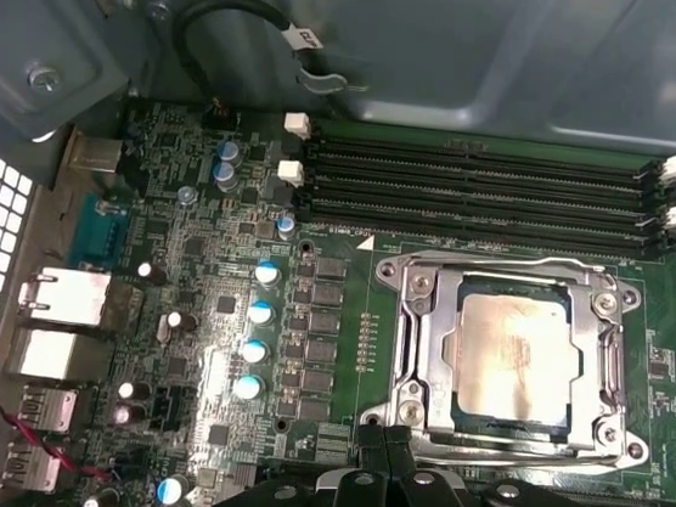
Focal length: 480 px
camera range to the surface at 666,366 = 17.4 cm.
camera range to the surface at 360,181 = 19.4 cm.
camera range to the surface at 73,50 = 13.2 cm.
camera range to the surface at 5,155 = 14.2 cm.
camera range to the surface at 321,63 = 17.8 cm.
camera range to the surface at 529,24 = 14.5 cm.
